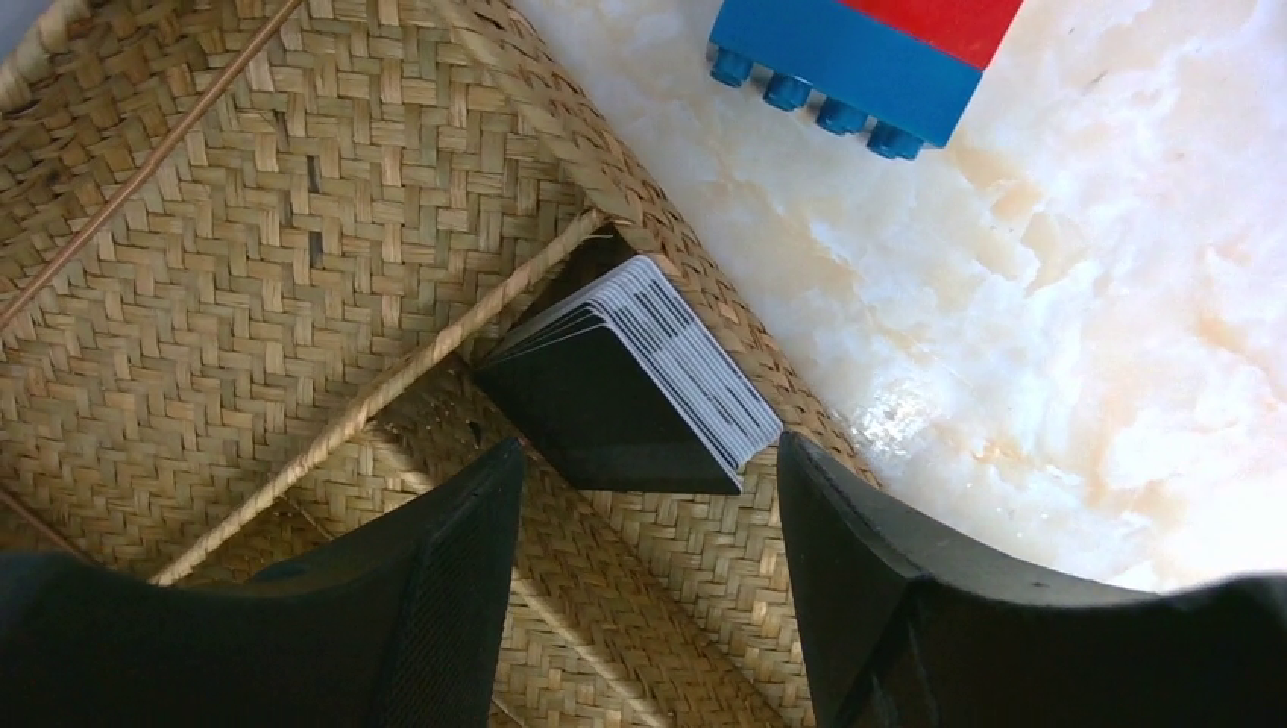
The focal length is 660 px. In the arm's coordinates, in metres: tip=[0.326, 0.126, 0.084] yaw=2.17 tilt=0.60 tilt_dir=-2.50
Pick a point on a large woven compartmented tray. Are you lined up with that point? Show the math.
Large woven compartmented tray: at (377, 178)
Spot straight below the gripper: (655, 435)
Offset right in the image ≈ -0.087 m
Offset up in the image ≈ 0.059 m
Image right, in the arm's axes = (cos(yaw), sin(yaw)) = (cos(2.17), sin(2.17)) = (-0.564, 0.826)
Image up, in the arm's axes = (-sin(yaw), cos(yaw)) = (-0.826, -0.564)
Move = offset right · image right + offset up · image up = -0.087 · (-0.564, 0.826) + 0.059 · (-0.826, -0.564) = (0.000, -0.105) m
New position = tip + move = (0.326, 0.126) + (0.000, -0.105) = (0.326, 0.021) m
Length of the move = √(0.000² + (-0.105)²) = 0.105 m
Lined up (within 0.02 m)? 0.105 ≥ 0.02, so no
